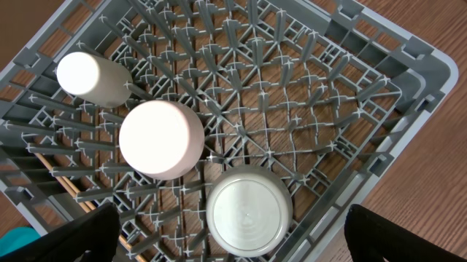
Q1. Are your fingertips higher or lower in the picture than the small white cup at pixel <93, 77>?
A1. Lower.

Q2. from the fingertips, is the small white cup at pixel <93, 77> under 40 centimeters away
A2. Yep.

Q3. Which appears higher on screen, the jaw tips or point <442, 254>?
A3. The jaw tips.

